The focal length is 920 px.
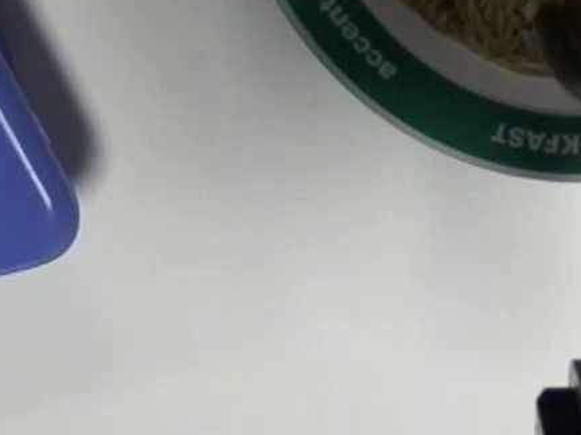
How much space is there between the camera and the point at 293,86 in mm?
295

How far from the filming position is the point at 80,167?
1.065 ft

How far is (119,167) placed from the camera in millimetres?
321

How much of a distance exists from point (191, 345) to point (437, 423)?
0.309 feet

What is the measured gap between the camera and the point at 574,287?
298 mm

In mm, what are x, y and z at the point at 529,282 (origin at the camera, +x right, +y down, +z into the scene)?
(80, 21, 301)

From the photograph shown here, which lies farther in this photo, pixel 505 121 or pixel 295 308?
pixel 295 308

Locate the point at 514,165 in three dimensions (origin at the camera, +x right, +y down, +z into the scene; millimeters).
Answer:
(58, -14, 236)

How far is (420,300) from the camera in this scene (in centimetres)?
31.4

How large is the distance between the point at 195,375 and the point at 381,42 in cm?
16.5

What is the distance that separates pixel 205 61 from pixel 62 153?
0.061 m

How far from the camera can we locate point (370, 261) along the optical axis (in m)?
0.313

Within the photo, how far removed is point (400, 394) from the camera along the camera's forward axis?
33.1cm

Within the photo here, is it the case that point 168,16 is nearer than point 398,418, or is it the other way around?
point 168,16

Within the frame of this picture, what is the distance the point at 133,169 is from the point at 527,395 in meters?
0.155

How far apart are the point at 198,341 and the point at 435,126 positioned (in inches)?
5.65

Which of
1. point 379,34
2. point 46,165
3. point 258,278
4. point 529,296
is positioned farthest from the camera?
point 258,278

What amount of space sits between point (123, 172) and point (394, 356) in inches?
4.34

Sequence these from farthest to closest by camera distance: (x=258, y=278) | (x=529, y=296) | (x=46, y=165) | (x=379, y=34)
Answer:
(x=258, y=278) > (x=529, y=296) > (x=46, y=165) > (x=379, y=34)

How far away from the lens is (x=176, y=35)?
29.8 cm

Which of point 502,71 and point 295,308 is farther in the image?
point 295,308

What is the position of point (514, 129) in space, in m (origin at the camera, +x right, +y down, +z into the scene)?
(0.057, -0.023, 0.232)

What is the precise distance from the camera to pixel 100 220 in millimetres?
332
